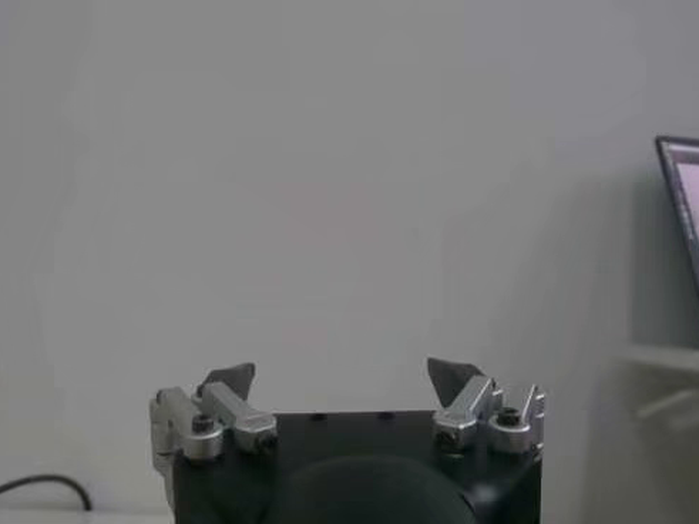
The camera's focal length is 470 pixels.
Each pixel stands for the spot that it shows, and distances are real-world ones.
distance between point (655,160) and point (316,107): 44.3 cm
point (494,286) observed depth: 57.7 cm
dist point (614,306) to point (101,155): 64.5 cm
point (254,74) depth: 55.4 cm
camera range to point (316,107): 56.3 cm
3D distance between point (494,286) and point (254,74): 38.5 cm
